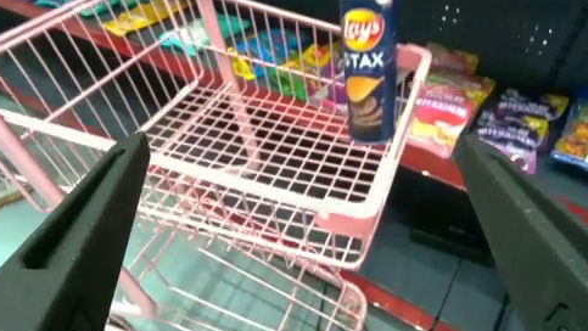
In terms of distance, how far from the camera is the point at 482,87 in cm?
79.7

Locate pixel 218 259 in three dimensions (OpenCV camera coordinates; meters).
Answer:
(-0.202, 0.256, 1.051)

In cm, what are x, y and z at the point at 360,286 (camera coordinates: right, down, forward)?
(16.3, 29.4, 95.4)

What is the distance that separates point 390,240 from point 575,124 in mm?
475

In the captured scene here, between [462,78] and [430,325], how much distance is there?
1.784ft

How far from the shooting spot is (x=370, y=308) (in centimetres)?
98.7

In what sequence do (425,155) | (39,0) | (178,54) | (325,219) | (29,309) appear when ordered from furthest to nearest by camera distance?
(39,0) → (178,54) → (425,155) → (325,219) → (29,309)

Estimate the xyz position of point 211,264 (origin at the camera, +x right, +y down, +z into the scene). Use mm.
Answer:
(-222, 270, 1054)

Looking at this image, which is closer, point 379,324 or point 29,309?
point 29,309

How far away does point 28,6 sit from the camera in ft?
3.802

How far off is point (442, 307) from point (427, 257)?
12.4 centimetres

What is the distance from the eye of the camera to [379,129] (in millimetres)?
523

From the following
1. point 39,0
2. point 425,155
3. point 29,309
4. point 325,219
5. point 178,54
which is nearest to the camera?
point 29,309

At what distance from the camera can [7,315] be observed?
0.064 m

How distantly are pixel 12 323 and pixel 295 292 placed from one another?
958 millimetres

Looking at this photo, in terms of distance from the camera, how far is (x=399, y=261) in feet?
3.181

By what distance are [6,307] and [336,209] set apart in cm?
25.7

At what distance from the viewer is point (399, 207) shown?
3.520ft

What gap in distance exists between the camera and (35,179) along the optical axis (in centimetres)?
43.1

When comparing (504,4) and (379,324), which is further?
(379,324)

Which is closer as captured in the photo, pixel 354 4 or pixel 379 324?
pixel 354 4

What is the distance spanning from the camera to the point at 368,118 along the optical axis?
51.6cm

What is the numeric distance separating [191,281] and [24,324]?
102.7cm
